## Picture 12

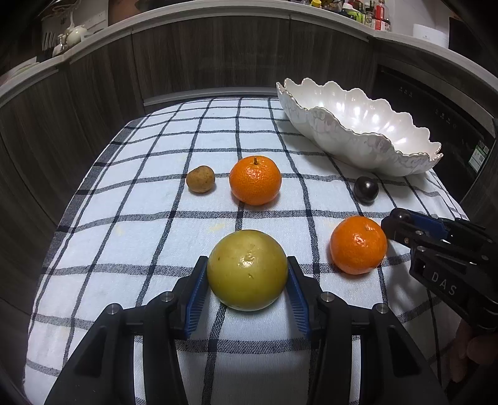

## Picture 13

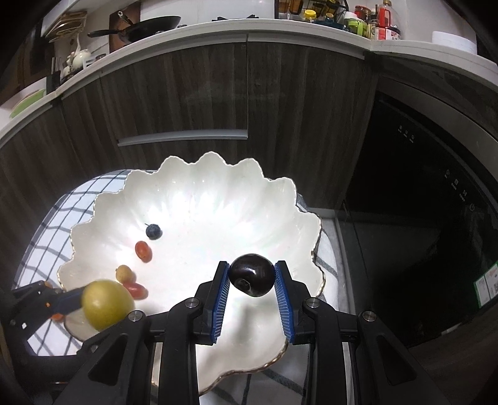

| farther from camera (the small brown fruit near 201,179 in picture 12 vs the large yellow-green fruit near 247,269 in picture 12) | the small brown fruit |
